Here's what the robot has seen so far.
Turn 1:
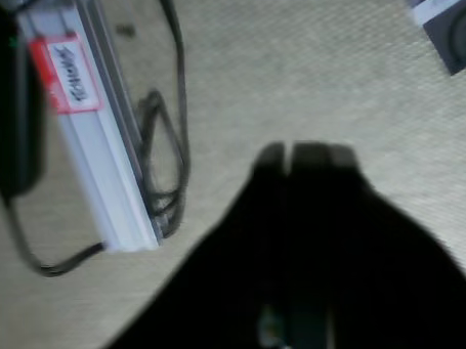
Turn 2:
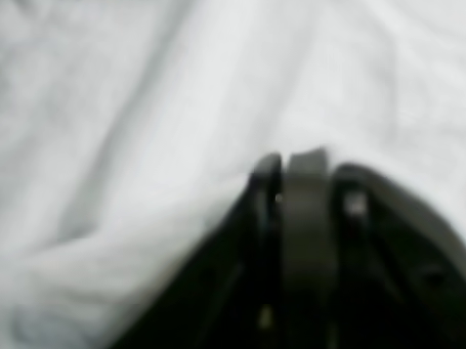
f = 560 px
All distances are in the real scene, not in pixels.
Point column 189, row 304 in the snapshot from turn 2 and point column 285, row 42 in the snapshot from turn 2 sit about 17 cm from each other.
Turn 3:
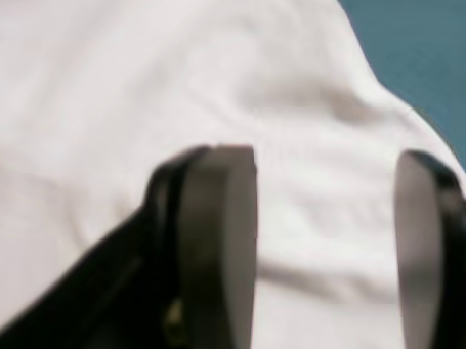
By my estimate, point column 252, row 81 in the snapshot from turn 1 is 63 cm from the camera.
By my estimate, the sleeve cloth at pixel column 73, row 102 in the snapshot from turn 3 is 23 cm from the camera.
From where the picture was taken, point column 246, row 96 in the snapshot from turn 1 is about 64 cm away.
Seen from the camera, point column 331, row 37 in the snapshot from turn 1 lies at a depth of 60 cm.
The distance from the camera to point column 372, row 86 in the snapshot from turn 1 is 62 cm.
